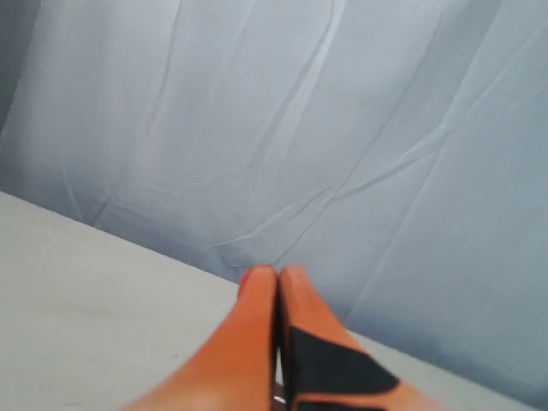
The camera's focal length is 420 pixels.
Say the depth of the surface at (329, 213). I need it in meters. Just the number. 0.788
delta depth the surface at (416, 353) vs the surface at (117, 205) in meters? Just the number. 0.147
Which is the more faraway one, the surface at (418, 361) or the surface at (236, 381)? surface at (418, 361)
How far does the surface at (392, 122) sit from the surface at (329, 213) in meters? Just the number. 0.199
